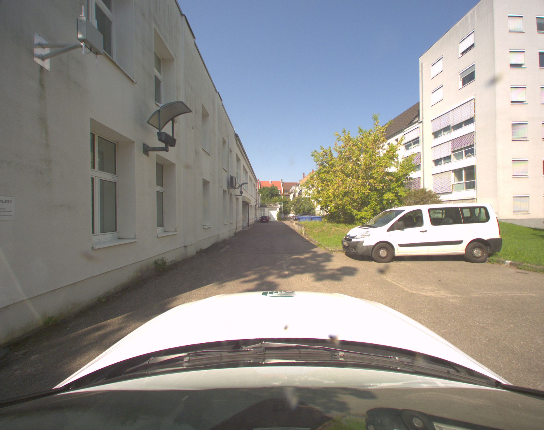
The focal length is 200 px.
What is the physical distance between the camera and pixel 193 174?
8049mm

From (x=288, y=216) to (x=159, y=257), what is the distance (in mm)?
64601

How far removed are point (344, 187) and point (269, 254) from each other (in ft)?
37.9

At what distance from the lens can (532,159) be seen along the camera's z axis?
679 inches

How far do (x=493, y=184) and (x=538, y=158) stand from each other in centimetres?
419

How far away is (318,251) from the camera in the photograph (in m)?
8.89

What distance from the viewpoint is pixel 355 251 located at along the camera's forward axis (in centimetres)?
696

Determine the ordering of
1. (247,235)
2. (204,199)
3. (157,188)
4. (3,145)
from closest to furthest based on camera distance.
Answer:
1. (3,145)
2. (157,188)
3. (204,199)
4. (247,235)

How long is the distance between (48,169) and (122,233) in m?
2.17

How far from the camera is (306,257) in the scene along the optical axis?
24.5 feet

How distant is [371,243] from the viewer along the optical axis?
21.9 feet

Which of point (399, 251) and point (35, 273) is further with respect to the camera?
point (399, 251)

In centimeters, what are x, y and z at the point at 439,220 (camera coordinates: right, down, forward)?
(580, 23, 723)

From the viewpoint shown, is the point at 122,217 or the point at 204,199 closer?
the point at 122,217

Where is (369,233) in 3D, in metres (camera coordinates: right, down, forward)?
(3.09, 0.65, 6.71)

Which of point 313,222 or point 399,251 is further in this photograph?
point 313,222

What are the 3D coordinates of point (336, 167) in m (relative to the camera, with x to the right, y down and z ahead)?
(5.06, -3.78, 16.94)

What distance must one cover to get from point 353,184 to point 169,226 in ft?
41.8

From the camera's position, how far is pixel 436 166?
22916mm

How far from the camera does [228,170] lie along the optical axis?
588 inches

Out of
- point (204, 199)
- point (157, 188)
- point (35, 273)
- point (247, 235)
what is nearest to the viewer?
point (35, 273)

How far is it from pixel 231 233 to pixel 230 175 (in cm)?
447

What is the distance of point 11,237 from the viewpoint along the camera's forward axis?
2473 mm
